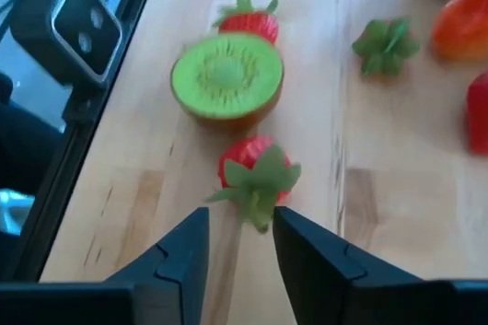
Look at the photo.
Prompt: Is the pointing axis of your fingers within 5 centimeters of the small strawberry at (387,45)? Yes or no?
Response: No.

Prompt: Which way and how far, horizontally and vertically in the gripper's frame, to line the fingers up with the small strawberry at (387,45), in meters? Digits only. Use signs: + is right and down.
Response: (0.071, -0.060)

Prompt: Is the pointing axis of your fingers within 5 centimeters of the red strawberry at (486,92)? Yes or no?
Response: No.

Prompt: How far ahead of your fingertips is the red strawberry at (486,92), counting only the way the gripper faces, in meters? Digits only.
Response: 0.026

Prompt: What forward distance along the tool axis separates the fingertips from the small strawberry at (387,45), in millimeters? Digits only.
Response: 57

